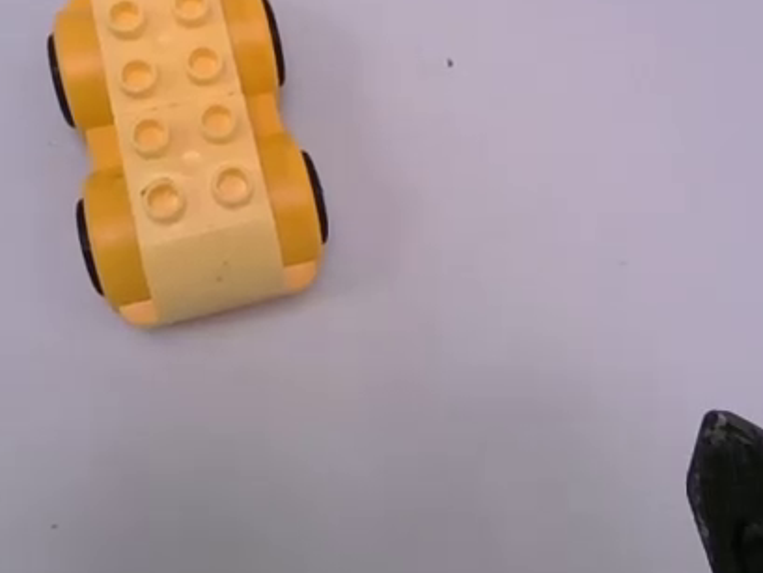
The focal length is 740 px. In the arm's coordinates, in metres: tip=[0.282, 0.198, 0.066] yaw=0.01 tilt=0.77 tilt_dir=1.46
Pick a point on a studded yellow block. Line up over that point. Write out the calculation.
Studded yellow block: at (202, 219)
Where the gripper would land: (293, 444)
Gap right in the picture: about -0.023 m
Gap up in the picture: about 0.050 m
Picture right, in the arm's axes = (cos(yaw), sin(yaw)) = (cos(0.01), sin(0.01)) = (1.000, 0.010)
Picture up, in the arm's axes = (-sin(yaw), cos(yaw)) = (-0.010, 1.000)
Move = gap right * picture right + gap up * picture up = -0.023 * (1.000, 0.010) + 0.050 * (-0.010, 1.000) = (-0.024, 0.050) m
Target = tip + move = (0.282, 0.198) + (-0.024, 0.050) = (0.258, 0.248) m
Length of the move = sqrt((-0.024)^2 + 0.050^2) = 0.055 m
Already lined up (within 0.02 m)? 0.055 >= 0.02, so no
